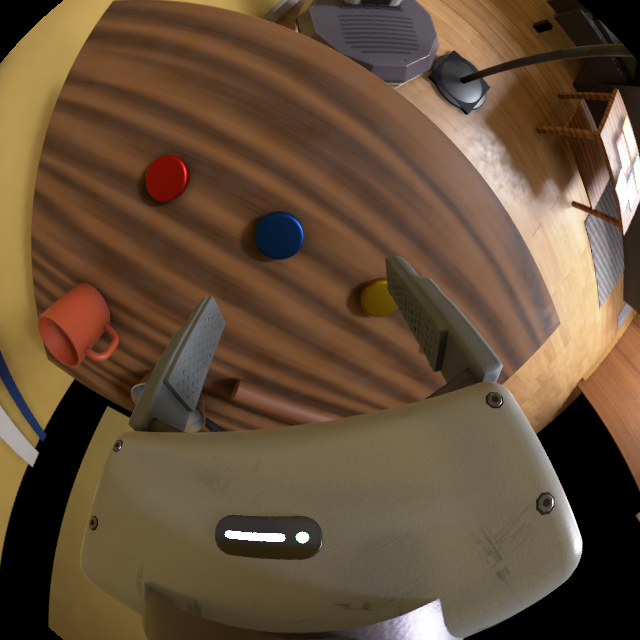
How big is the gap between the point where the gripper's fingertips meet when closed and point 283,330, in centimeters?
17.6

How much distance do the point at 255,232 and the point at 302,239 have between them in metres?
0.048

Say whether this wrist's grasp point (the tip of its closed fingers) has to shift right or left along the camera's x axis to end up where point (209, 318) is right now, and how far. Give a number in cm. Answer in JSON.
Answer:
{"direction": "left", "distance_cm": 5.1}

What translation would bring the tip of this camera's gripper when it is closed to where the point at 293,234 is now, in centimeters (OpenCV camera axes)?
(-1.4, -6.9, 9.2)

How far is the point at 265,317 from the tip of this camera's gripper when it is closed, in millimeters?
167

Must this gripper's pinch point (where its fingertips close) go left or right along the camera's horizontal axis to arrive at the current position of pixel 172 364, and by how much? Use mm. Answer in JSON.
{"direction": "left", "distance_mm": 52}

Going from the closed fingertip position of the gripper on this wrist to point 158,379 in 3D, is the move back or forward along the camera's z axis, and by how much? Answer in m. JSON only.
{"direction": "back", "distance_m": 0.060}

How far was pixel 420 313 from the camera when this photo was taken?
0.316 ft

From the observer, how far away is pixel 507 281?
29.2 cm

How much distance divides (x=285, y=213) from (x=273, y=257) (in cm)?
4.8

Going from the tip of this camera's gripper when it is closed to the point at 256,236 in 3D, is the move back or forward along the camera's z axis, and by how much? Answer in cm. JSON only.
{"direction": "forward", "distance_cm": 9.0}

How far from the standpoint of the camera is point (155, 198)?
0.647 feet

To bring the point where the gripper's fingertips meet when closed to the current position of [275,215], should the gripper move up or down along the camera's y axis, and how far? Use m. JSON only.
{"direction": "up", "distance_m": 0.086}

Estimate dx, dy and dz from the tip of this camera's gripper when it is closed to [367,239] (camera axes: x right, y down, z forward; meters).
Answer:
(0.063, -0.070, 0.109)

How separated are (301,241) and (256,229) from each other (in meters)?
0.047

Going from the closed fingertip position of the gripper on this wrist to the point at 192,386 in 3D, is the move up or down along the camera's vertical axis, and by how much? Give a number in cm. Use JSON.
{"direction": "down", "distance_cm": 4.7}

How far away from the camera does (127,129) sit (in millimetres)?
151

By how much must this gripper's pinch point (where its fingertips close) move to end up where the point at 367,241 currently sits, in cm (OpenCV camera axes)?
(6.4, -6.8, 11.0)

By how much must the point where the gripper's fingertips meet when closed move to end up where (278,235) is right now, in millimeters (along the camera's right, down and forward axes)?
(-30, -68, 91)

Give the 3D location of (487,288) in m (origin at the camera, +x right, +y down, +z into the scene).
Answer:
(0.241, -0.045, 0.298)
